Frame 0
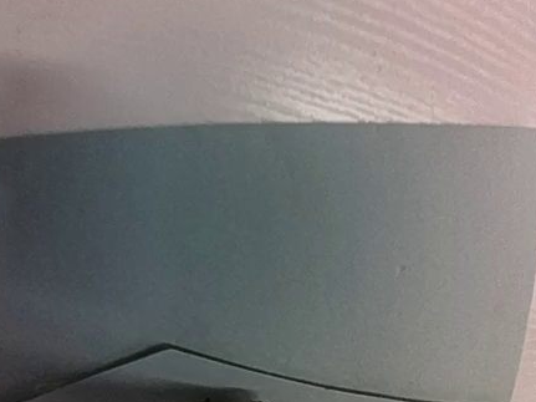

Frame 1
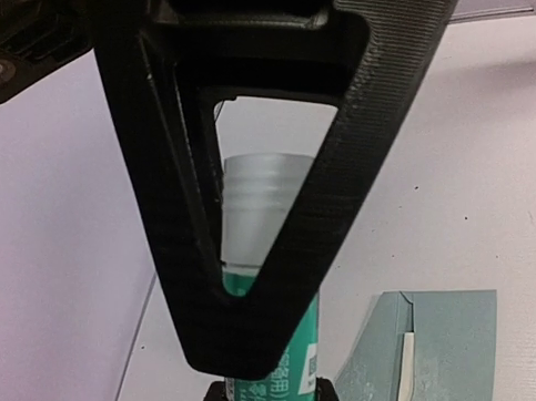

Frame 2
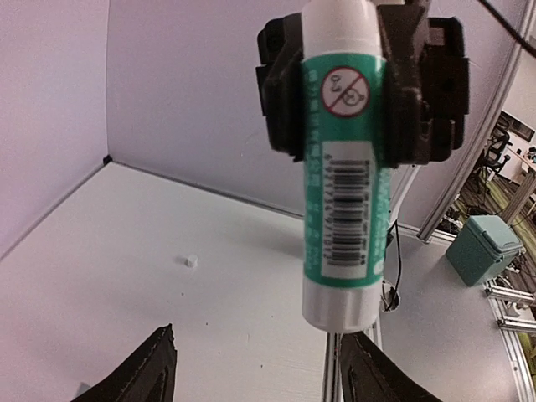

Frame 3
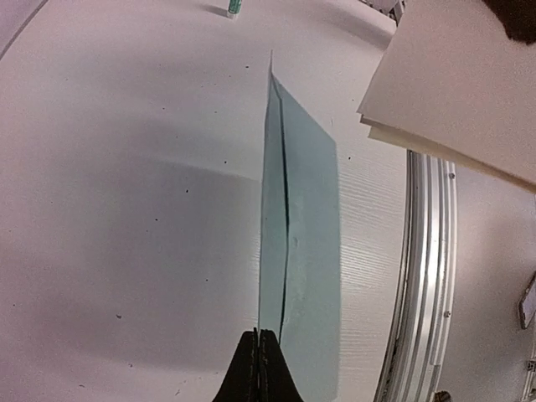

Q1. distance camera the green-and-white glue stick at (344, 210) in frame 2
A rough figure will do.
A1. approx. 6 cm

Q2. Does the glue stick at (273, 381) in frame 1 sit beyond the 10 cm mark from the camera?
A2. no

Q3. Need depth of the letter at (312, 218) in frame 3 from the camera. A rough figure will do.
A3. approx. 36 cm

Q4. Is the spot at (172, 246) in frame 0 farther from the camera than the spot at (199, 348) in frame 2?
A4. no

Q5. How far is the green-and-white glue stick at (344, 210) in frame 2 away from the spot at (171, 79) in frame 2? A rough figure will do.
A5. approx. 74 cm

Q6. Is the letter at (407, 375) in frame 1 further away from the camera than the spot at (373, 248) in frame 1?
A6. no

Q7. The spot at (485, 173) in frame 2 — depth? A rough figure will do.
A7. approx. 330 cm

